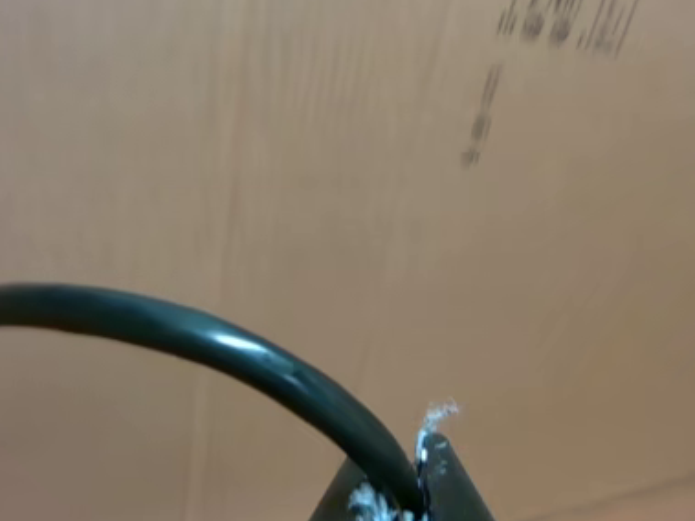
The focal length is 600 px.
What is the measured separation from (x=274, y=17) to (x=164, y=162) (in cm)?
11.3

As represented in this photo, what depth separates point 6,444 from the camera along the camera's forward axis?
0.47m

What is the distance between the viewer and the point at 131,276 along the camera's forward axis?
42.3 centimetres

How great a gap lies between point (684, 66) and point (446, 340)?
1.025ft

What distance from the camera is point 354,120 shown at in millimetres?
407

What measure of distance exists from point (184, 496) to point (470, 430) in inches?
11.51

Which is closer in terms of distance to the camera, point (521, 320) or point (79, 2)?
point (79, 2)

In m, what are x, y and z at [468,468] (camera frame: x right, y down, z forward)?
(0.140, 0.240, 0.680)

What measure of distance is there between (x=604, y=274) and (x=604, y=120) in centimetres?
17.0

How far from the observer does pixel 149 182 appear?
0.39 meters

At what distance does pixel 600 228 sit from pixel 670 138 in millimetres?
100

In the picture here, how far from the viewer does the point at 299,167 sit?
1.360 feet

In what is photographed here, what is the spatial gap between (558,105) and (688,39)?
0.12m

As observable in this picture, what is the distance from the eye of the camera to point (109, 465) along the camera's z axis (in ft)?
1.69

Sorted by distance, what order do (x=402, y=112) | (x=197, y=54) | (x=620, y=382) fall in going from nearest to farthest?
1. (x=197, y=54)
2. (x=402, y=112)
3. (x=620, y=382)

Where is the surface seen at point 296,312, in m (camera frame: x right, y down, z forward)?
(-0.039, 0.041, 0.483)

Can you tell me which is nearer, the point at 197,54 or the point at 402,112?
the point at 197,54

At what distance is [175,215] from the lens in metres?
0.41

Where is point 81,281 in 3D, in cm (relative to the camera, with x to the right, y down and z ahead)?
(-17.5, 1.4, 41.6)

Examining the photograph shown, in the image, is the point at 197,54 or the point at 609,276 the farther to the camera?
the point at 609,276

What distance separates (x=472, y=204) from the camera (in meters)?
0.47

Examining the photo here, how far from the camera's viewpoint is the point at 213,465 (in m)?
0.55

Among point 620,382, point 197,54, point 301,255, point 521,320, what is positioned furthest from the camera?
point 620,382
